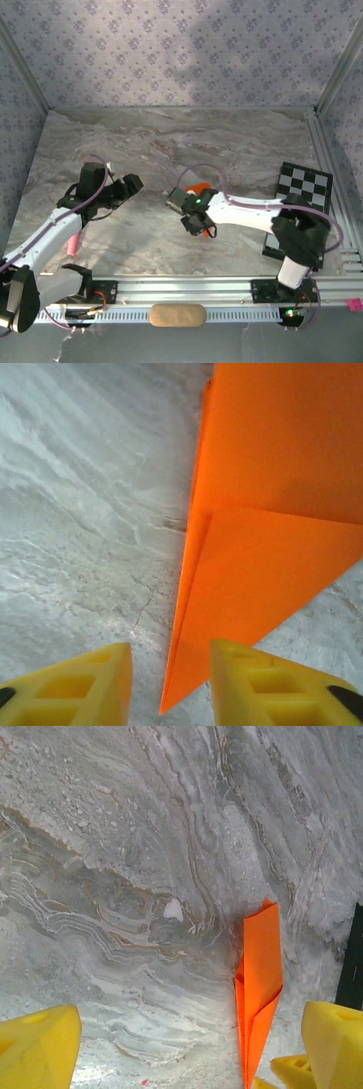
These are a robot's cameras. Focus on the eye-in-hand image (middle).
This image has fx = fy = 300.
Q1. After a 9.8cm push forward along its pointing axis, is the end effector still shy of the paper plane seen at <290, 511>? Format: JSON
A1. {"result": false}

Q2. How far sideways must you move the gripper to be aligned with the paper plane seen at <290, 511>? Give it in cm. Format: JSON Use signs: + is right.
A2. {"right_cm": 4.7}

